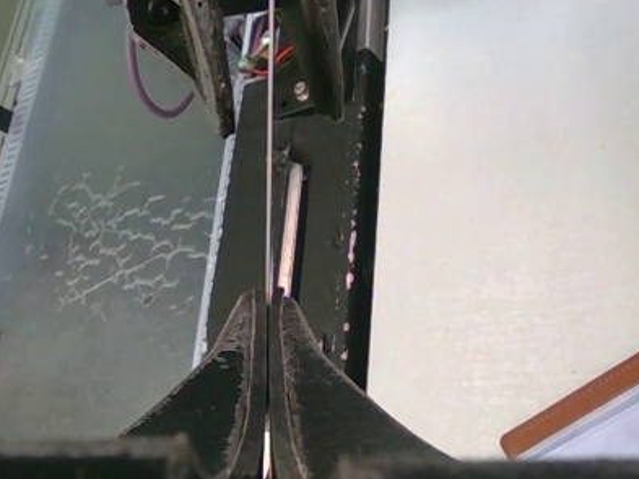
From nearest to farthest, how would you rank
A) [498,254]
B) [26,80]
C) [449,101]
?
1. [498,254]
2. [449,101]
3. [26,80]

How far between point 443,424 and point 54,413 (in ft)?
1.120

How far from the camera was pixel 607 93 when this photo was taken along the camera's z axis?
38.8cm

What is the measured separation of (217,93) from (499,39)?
0.321 meters

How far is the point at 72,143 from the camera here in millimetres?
708

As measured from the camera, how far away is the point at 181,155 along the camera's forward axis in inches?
23.18

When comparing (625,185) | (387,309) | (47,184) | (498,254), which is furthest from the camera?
(47,184)

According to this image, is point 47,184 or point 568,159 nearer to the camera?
point 568,159

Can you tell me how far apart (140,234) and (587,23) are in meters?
0.369

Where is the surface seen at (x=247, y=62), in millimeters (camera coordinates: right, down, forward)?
(-59, -145, 571)

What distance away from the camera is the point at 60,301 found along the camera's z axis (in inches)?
24.17

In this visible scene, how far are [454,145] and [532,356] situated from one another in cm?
14.1

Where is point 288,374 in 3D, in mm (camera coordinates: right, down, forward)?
(-5, 19, 99)

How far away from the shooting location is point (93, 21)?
2.562 ft

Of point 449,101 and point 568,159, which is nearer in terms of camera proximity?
point 568,159

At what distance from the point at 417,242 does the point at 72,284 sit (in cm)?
34.0

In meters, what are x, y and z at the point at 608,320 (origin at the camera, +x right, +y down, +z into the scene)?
(0.138, 0.039, 0.344)

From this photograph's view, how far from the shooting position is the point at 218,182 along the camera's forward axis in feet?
1.791

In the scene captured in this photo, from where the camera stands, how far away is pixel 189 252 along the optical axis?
1.758ft

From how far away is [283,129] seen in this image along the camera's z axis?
0.526 meters

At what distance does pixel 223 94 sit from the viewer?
16.7 cm

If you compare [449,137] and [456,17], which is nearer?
[449,137]

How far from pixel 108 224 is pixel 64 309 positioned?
0.084m
